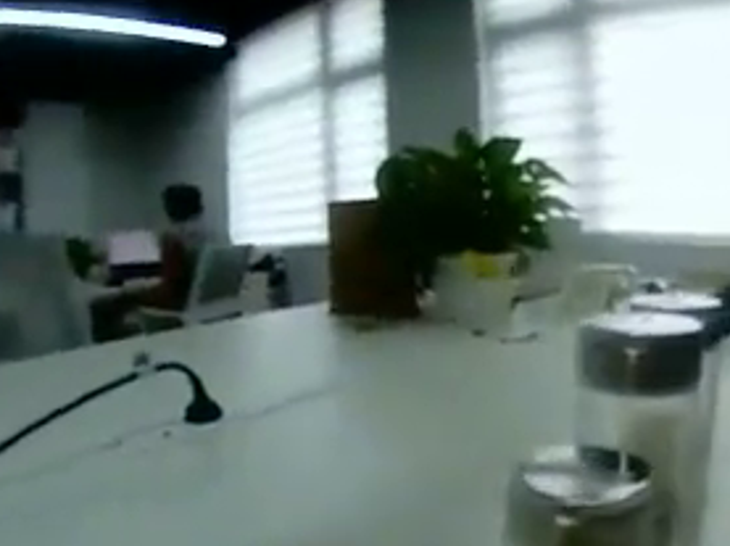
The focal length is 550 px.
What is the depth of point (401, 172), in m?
1.022
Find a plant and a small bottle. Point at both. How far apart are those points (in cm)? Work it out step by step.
Plant: pixel (470, 196), depth: about 99.5 cm
Small bottle: pixel (646, 407), depth: about 19.8 cm
Gap in the image plane: about 27.9 cm
Depth gap = 99.5 - 19.8 = 79.7 cm
Total distance = sqrt(gap in the image plane^2 + depth gap^2) = sqrt(27.9^2 + 79.7^2) = 84.4 cm
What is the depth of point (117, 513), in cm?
30.3
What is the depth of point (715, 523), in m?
0.268
